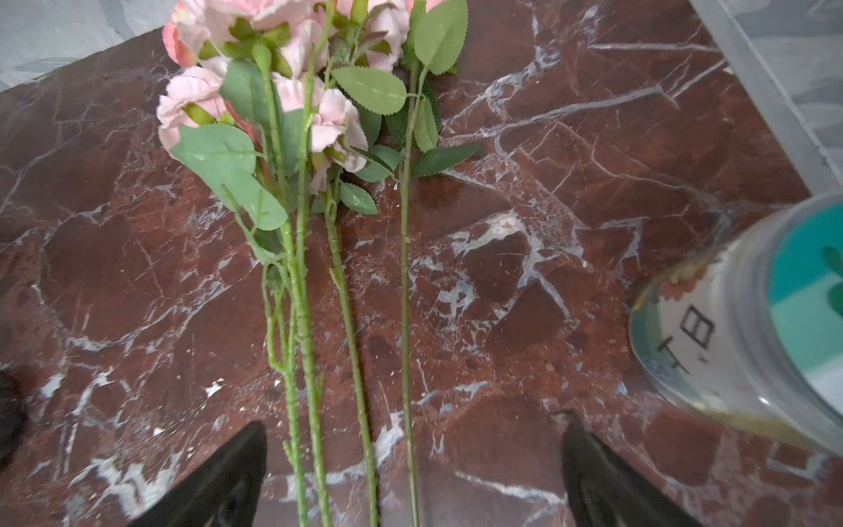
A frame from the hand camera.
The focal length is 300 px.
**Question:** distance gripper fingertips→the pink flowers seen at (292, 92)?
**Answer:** Approximately 18.9 cm

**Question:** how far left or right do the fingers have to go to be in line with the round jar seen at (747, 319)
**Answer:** Right: 11.6 cm

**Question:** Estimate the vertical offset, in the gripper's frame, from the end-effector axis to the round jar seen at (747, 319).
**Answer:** Up: 2.6 cm

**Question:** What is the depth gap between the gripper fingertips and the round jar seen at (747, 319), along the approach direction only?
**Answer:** Approximately 2.2 cm

